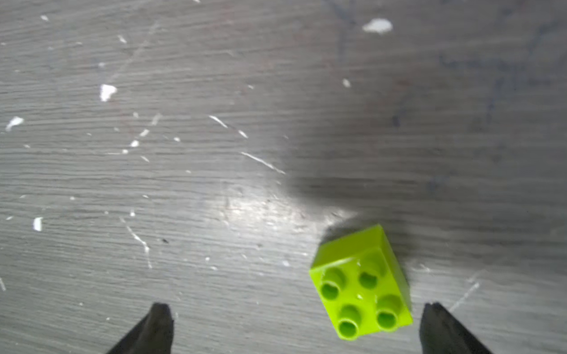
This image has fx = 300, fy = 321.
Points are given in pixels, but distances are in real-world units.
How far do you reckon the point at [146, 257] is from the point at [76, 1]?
12.9 cm

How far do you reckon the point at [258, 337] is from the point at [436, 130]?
13.3 cm

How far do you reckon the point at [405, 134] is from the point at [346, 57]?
3.6 cm

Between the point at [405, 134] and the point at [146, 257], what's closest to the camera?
the point at [405, 134]

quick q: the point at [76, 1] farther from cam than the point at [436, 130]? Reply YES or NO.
YES

